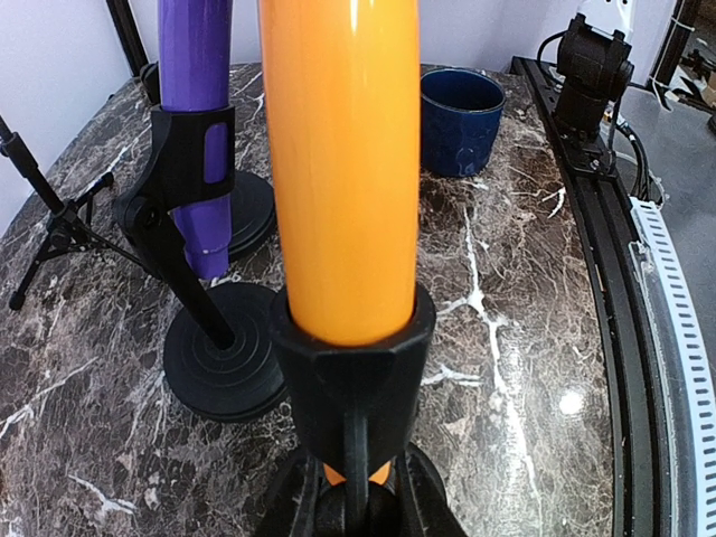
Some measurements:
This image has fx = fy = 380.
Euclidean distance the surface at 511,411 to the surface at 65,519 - 354 millimeters
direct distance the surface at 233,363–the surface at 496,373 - 189 millimeters
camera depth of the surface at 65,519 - 198 millimeters
